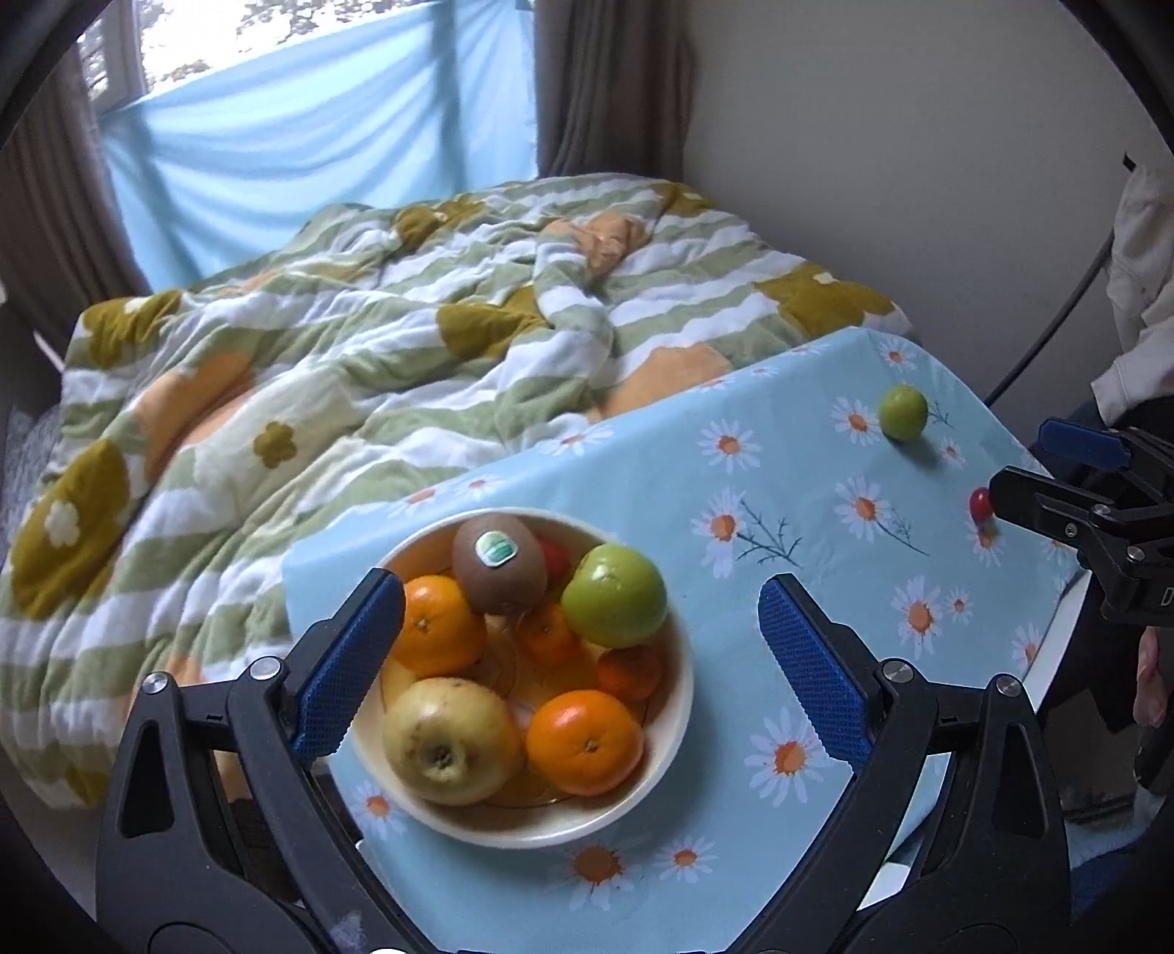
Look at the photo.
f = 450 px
10 cm: is the kiwi near (499, 568) wider than that? no
